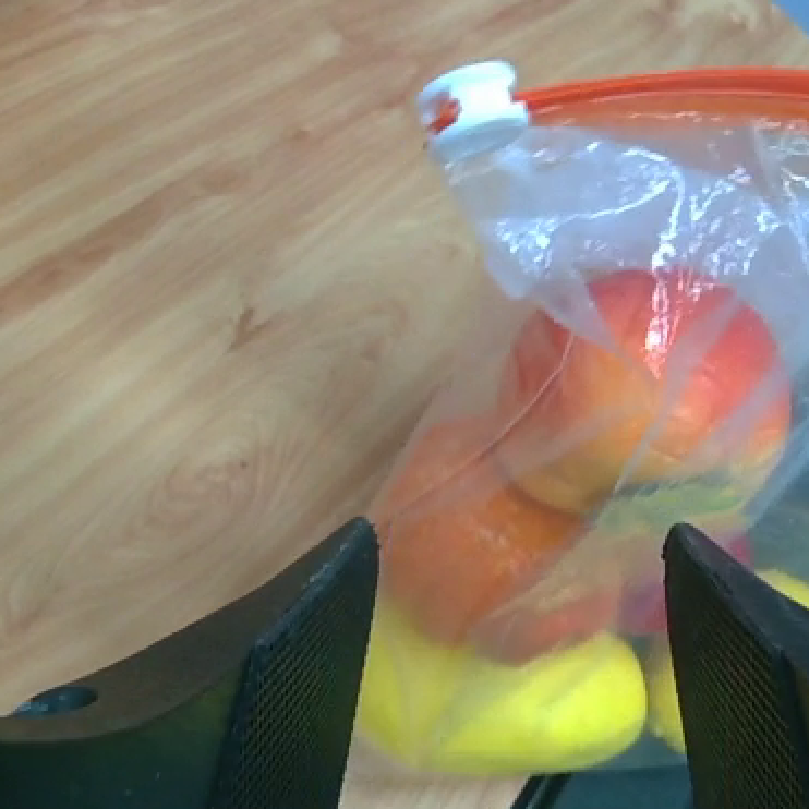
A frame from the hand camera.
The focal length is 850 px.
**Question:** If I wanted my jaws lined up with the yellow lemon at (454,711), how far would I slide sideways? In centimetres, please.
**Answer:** Just about 2.0 cm to the left.

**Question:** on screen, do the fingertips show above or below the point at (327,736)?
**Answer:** The fingertips appear above the point at (327,736) in the picture.

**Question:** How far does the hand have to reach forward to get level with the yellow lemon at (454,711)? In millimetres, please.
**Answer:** 20 mm more.

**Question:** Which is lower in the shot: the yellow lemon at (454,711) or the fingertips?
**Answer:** In the shot, the yellow lemon at (454,711) appears lower than the fingertips.

